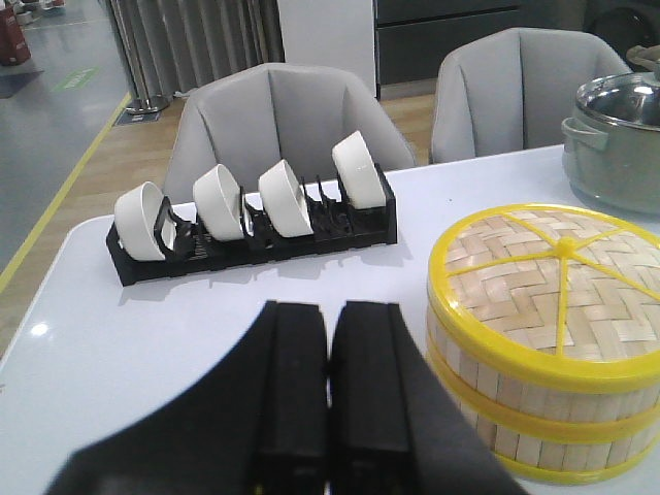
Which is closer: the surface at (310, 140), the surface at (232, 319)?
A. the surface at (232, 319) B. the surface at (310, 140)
A
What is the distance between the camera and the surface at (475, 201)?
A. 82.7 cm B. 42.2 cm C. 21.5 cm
A
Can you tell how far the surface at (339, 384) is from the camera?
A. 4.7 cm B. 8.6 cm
B
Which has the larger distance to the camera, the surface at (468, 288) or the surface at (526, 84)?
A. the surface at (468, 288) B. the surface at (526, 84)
B
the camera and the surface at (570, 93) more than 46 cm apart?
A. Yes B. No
A
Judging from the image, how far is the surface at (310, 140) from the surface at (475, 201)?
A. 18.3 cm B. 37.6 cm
B
